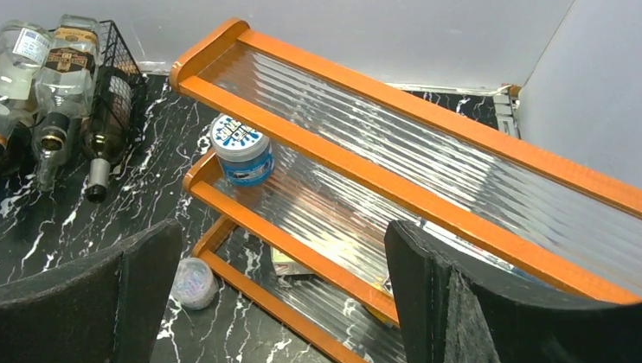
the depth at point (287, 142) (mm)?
312 millimeters
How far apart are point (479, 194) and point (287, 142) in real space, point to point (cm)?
15.7 centimeters
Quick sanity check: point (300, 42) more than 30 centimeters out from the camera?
yes
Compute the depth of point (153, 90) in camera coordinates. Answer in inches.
30.1 inches
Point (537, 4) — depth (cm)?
62.6 centimeters
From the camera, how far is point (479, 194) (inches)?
11.6 inches
